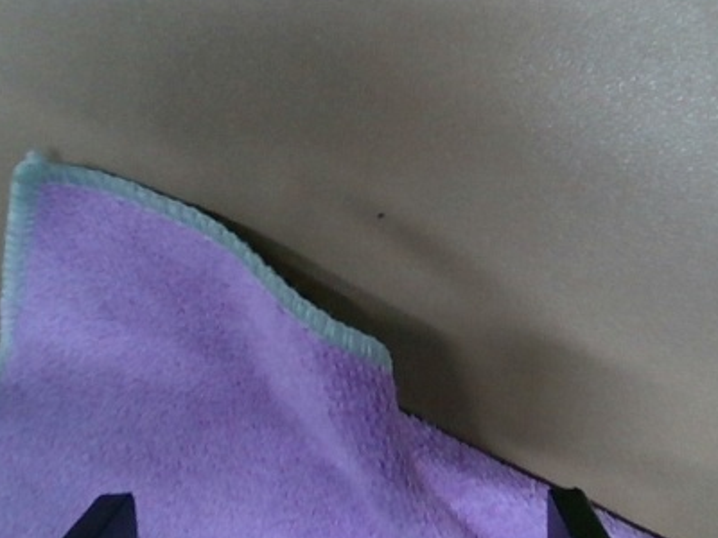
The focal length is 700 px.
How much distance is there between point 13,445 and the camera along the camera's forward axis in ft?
0.629

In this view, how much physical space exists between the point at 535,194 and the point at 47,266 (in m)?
0.122

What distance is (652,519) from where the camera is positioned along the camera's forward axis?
0.176 meters

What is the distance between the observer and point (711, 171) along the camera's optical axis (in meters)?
0.151

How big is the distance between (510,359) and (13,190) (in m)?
0.129

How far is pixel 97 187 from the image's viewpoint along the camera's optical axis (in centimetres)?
17.1

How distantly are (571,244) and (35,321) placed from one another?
0.136 metres

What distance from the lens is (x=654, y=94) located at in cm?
14.8

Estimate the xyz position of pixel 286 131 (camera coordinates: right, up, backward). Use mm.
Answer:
(-17, 32, -162)

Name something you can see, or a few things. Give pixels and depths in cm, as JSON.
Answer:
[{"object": "towel", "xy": [225, 477], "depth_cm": 18.5}]

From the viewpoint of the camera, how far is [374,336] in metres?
0.174

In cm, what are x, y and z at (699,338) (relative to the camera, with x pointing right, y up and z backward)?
(8.1, -1.6, -16.1)

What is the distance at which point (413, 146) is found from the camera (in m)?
0.158

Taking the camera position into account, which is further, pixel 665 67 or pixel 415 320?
pixel 415 320

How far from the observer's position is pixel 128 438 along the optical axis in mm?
186

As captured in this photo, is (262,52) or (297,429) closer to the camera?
(262,52)

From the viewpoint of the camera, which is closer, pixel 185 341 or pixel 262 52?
pixel 262 52

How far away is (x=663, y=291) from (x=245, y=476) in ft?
0.376
